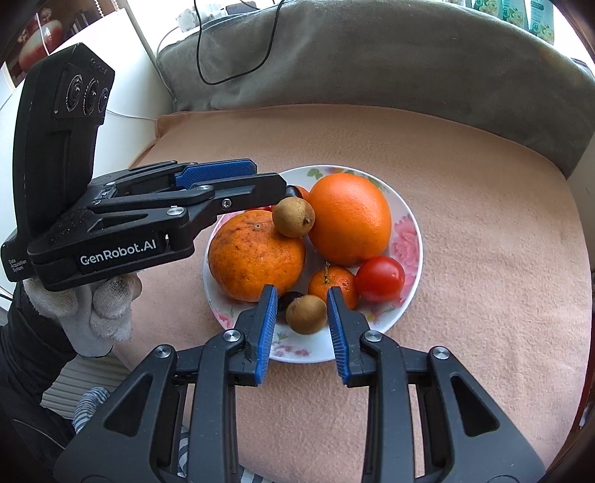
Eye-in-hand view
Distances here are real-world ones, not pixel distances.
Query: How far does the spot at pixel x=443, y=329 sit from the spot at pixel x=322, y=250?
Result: Roughly 11.4 cm.
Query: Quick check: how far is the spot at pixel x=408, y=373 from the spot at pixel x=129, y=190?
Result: The distance is about 18.3 cm.
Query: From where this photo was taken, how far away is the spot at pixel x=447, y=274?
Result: It's 16.3 cm away.
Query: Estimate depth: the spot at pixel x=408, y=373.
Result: Approximately 6.7 cm.
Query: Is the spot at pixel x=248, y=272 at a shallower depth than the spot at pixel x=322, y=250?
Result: Yep
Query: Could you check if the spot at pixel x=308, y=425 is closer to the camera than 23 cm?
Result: Yep
